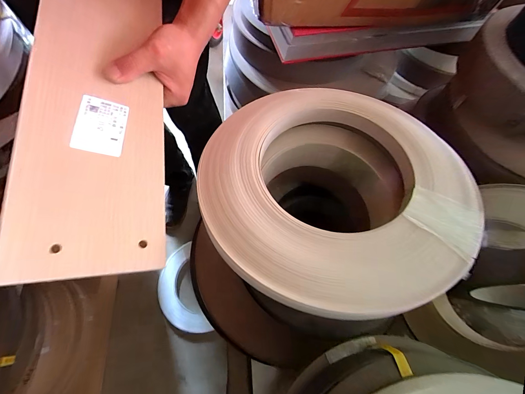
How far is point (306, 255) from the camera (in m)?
0.27
